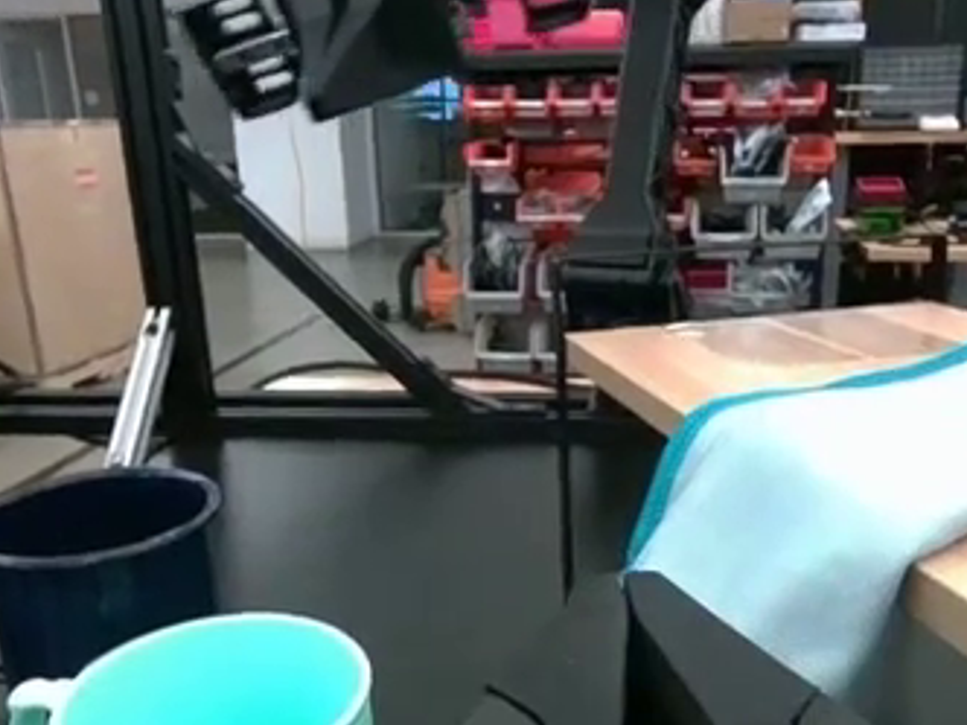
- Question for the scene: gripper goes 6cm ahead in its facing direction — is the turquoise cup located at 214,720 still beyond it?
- Yes
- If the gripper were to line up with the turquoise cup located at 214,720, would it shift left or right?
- Measured against the claw, the turquoise cup located at 214,720 lies left.
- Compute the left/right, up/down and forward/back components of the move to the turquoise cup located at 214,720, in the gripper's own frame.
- The fingertips will meet the turquoise cup located at 214,720 after a gripper-frame move of 11.0cm left, 12.9cm down and 15.2cm forward.
